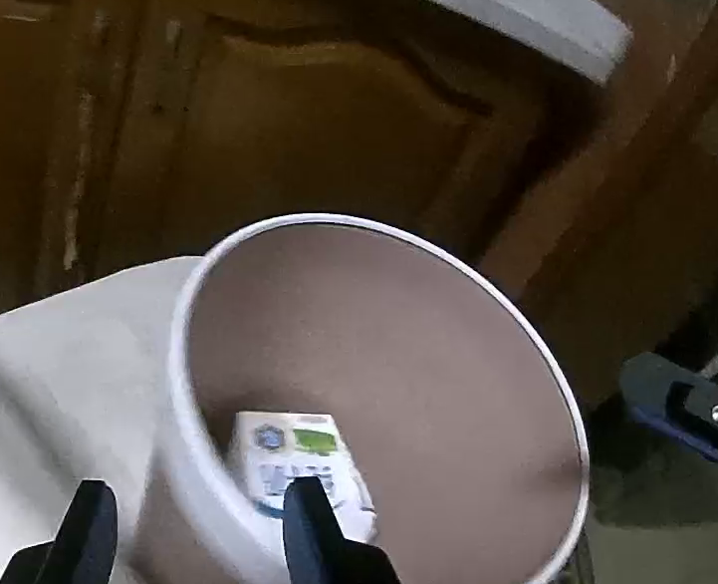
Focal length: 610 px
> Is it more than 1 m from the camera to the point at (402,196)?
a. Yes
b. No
b.
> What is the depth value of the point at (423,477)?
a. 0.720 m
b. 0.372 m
b.
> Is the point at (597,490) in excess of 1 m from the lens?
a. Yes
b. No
a.
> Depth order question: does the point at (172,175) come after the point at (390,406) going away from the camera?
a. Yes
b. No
a.
